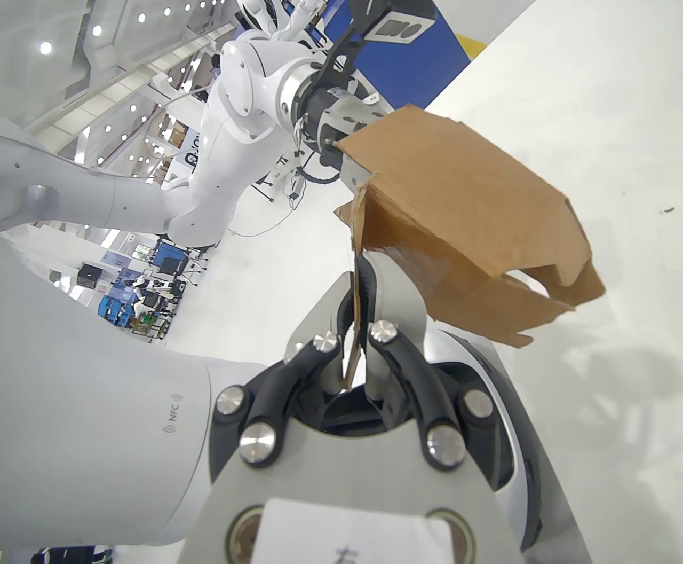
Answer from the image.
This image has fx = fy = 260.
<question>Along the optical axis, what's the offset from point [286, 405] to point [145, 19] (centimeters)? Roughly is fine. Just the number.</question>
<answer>389</answer>
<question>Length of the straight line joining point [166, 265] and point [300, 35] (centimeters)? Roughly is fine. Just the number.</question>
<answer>370</answer>
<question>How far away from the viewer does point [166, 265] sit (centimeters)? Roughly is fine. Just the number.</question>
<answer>391</answer>
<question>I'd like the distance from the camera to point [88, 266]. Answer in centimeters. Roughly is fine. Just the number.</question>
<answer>373</answer>
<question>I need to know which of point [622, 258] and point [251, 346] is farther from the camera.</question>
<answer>point [251, 346]</answer>
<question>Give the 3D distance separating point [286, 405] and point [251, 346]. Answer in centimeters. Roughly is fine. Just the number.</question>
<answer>212</answer>
